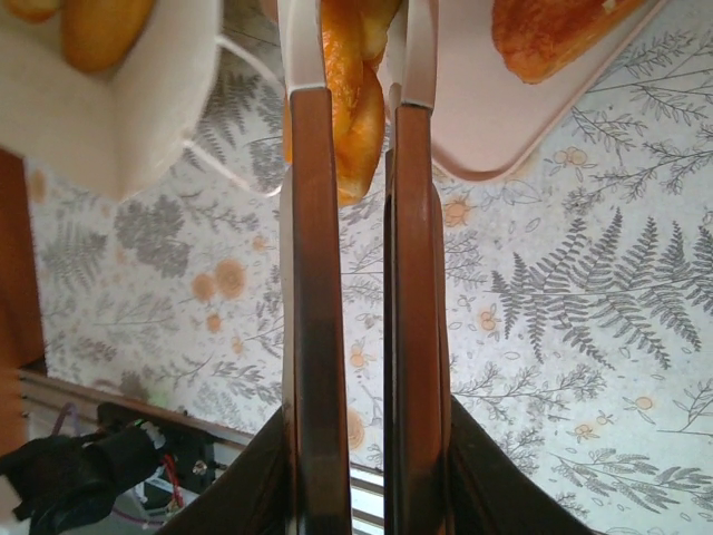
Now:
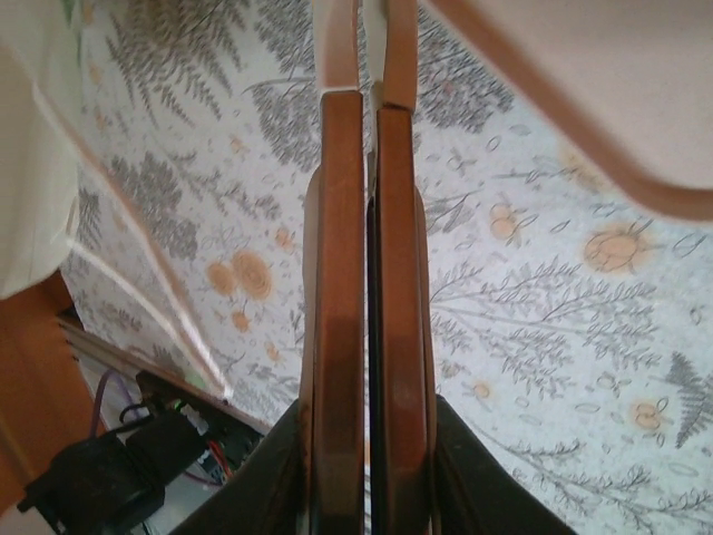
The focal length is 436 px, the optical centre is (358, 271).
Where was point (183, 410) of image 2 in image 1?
[143, 426]
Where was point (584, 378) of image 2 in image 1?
[450, 302]
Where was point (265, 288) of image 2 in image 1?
[239, 287]
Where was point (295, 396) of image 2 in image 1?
[252, 384]
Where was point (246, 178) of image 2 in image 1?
[237, 204]
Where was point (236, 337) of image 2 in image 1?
[207, 339]
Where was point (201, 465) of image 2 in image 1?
[142, 501]
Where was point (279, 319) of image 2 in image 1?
[246, 312]
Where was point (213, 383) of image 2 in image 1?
[176, 396]
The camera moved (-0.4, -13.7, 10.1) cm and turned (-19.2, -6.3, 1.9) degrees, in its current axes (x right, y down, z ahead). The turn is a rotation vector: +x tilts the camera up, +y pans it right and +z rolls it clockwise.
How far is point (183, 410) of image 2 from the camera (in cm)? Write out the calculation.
In image 1: (143, 426)
Lens distortion: small
Corrected for the turn = (143, 426) rotated by (19.2, 6.3, -1.9) degrees = (213, 276)
Disparity in y = 276 - 410 = -134 px
Pixels from centre = 276 - 271 = 5 px
Depth = (focal length * move down - pixels from centre * move ahead) / disparity = (436 * (-13.7) - 5 * 10.1) / (-134) = (-5973.2 - 50.5) / (-134) = -6023.7 / (-134) = 45.0 cm
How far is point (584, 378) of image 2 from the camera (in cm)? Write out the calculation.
In image 1: (450, 302)
Lens distortion: small
Corrected for the turn = (450, 302) rotated by (19.2, 6.3, -1.9) degrees = (505, 147)
Disparity in y = 147 - 378 = -231 px
Pixels from centre = 147 - 271 = -124 px
Depth = (focal length * move down - pixels from centre * move ahead) / disparity = (436 * (-13.7) - (-124) * 10.1) / (-231) = (-5973.2 - (-1252.4)) / (-231) = -4720.8 / (-231) = 20.4 cm
